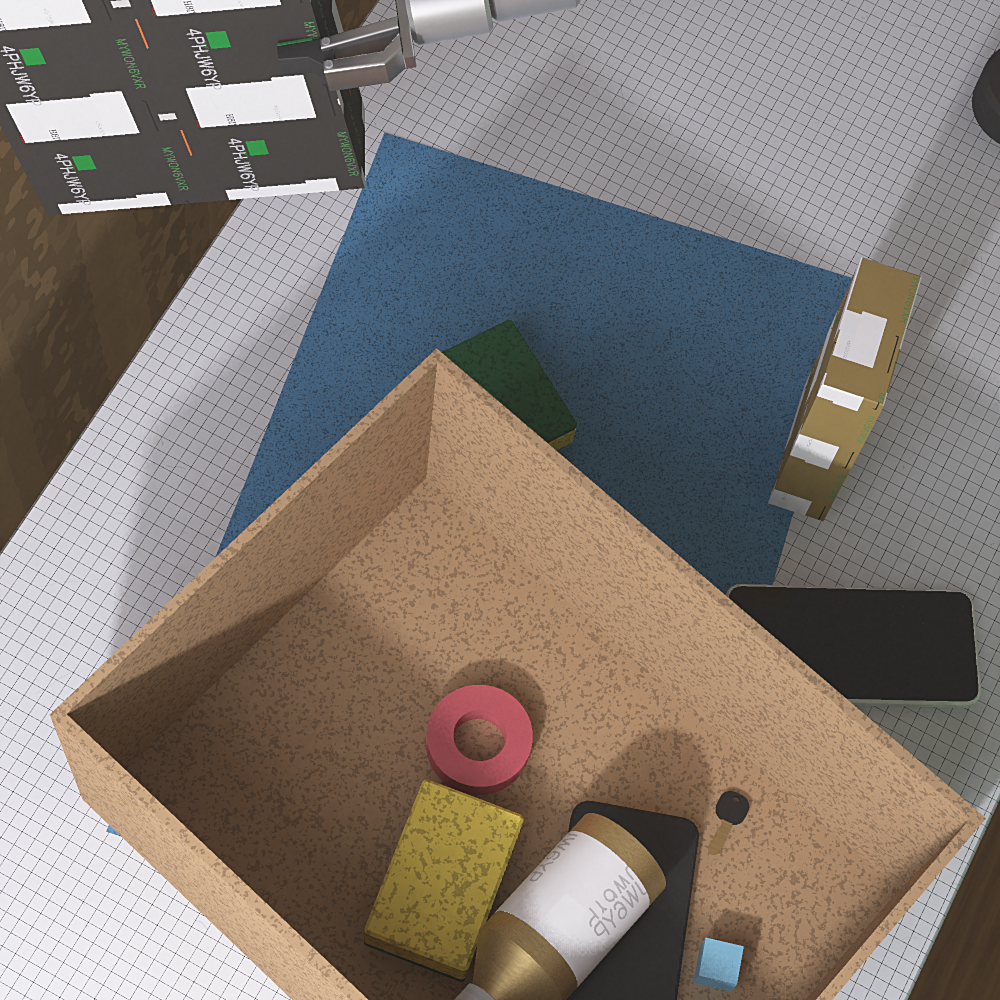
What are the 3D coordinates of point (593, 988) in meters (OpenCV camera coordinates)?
(0.054, 0.284, 1.326)

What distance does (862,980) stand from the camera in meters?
1.35

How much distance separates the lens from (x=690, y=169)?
155.7cm

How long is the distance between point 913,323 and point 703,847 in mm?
391

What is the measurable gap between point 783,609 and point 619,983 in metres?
0.26

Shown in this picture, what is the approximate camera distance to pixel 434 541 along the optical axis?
56.50 inches

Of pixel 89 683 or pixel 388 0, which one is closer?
pixel 89 683

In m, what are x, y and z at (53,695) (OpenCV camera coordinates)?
(-0.271, 0.119, 1.384)

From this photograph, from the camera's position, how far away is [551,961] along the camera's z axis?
1264 mm

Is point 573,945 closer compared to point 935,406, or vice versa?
point 573,945

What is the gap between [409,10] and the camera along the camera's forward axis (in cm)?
121.7

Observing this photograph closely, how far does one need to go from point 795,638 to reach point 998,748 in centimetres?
14.2

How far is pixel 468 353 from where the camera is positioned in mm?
1460

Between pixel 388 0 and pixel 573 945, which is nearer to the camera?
pixel 573 945

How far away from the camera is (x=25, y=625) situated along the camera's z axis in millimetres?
1400

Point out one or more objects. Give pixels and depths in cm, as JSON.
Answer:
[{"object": "box", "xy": [845, 388], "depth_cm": 130.1}]

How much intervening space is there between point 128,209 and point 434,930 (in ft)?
2.65

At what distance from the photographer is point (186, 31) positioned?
1.22 m
